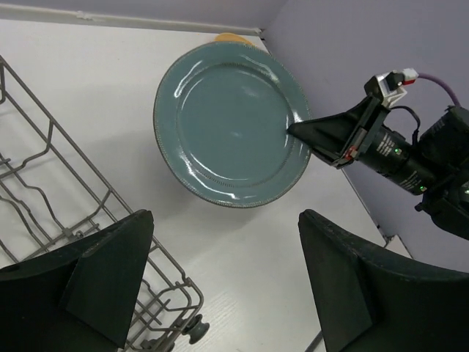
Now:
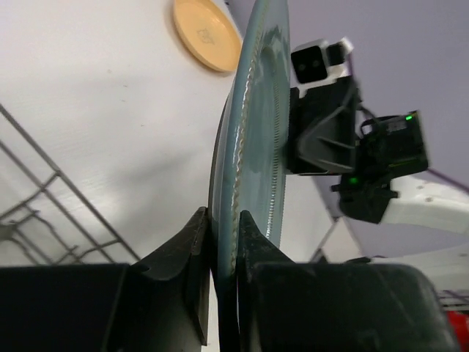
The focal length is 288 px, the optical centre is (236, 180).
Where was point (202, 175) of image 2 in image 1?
hidden
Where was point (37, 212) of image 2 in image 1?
[98, 226]
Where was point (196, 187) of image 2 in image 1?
hidden
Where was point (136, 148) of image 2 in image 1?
hidden
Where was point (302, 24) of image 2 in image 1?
[335, 51]
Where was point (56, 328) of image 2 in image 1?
on the gripper
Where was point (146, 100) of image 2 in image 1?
hidden
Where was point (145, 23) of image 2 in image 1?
hidden
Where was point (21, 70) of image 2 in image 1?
[91, 116]
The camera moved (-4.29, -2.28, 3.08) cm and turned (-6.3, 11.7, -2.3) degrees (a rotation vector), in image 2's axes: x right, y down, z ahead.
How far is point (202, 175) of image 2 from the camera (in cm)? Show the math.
Match in image 1: hidden, so can't triangulate
Estimated depth ~ 51.1 cm
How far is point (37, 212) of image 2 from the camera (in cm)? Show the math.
Match in image 1: (98, 226)
Lens distortion: small
Without the rotation = (98, 226) rotated by (6.3, -11.7, 2.3) degrees = (17, 190)
Disparity in y = 190 - 212 = -22 px
Pixels from centre = 190 - 180 = 10 px
Depth = (focal length * move down - pixels from centre * move ahead) / disparity = (288 * (-2.28) - 10 * 3.08) / (-22) = (-656.64 - 30.8) / (-22) = -687.44 / (-22) = 31.2 cm
